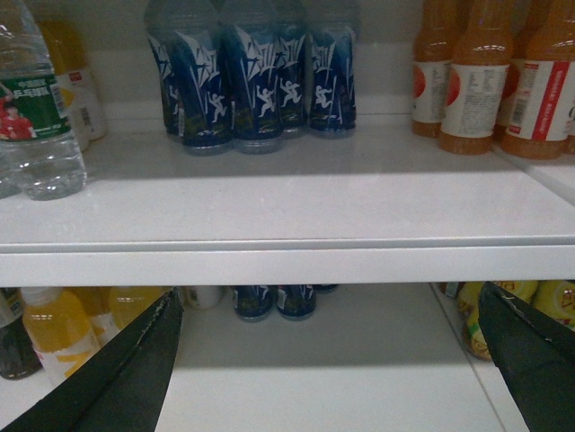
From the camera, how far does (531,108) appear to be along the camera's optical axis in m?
0.401

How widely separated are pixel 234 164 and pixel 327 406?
1.134ft

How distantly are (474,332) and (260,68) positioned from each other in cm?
47.0

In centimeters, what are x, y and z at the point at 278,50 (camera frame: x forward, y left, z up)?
(46.5, 2.1, 22.6)

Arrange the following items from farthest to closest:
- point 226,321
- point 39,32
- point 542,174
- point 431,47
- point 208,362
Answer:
point 226,321 → point 208,362 → point 431,47 → point 542,174 → point 39,32

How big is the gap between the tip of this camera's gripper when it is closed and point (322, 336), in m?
0.518

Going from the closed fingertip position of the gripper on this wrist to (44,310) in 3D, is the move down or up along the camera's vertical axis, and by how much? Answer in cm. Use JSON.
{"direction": "down", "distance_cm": 8.0}

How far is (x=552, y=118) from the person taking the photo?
395 mm

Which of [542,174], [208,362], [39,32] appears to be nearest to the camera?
[39,32]

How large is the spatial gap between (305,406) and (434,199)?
0.327 m

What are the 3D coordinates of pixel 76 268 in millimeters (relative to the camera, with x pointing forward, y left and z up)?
(295, 178, -35)

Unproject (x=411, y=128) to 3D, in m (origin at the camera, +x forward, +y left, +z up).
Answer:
(0.564, -0.182, 0.152)

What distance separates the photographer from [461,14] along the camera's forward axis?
1.458ft

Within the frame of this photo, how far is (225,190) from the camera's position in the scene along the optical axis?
38.6 centimetres

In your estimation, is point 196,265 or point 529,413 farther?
point 196,265

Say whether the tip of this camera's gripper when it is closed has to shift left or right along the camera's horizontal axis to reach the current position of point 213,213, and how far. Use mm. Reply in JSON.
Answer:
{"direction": "left", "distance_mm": 85}

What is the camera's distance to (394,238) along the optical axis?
0.972ft

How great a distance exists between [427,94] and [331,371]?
41.8cm

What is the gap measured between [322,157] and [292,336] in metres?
0.303

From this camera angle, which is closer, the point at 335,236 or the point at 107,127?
the point at 335,236

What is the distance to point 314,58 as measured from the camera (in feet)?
1.583

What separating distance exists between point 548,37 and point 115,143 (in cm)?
56.4

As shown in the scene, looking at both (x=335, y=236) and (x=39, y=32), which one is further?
(x=39, y=32)

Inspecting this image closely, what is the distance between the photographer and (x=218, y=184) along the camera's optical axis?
0.398 m

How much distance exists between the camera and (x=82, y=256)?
0.292 m

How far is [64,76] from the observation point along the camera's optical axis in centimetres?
46.6

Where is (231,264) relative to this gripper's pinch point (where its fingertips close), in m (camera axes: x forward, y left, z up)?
(0.199, 0.061, -0.009)
